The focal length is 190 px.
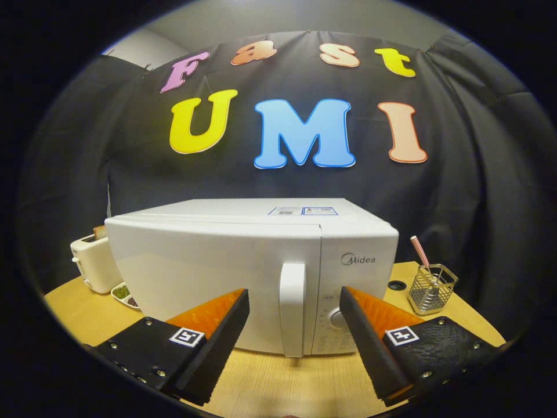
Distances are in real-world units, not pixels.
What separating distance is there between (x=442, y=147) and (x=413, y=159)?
0.497 ft

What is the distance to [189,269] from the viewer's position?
0.17 metres

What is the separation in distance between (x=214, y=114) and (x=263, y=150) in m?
0.30

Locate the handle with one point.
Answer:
(292, 307)

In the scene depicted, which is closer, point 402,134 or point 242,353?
point 242,353

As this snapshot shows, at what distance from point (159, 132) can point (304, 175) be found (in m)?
0.71

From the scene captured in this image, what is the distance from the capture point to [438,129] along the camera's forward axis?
459 mm

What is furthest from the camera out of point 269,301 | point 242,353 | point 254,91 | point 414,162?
point 254,91

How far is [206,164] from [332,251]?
66.3 centimetres

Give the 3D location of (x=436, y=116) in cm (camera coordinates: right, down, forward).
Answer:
(59.3, -43.2, 45.5)

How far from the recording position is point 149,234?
0.577ft

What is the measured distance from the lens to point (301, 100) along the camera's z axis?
591 mm

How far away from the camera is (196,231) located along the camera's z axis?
0.17 metres

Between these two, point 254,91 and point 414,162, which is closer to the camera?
point 414,162

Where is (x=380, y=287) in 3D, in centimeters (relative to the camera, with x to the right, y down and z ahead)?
(9.7, 8.6, 14.9)

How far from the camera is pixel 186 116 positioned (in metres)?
0.67

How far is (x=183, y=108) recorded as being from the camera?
0.67 m

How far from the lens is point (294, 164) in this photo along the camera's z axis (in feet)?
2.07
